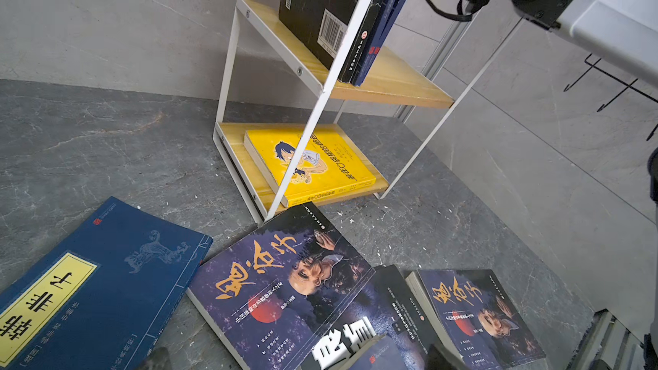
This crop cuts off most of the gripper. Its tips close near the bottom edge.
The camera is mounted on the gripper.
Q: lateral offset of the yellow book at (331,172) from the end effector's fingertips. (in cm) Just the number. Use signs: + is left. -5.6
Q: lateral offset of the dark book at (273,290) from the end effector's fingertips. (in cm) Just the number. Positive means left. 3.0
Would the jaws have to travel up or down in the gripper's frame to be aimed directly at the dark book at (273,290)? down
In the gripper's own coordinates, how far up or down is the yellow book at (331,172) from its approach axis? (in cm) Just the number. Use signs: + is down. 4.5
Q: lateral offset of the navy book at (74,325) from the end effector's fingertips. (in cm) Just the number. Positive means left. 19.8
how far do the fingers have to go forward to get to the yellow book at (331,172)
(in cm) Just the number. 36.9
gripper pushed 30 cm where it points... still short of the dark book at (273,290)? no
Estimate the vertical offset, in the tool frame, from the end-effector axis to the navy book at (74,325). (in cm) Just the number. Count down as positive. 9.2
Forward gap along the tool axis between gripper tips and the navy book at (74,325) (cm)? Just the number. 10.0
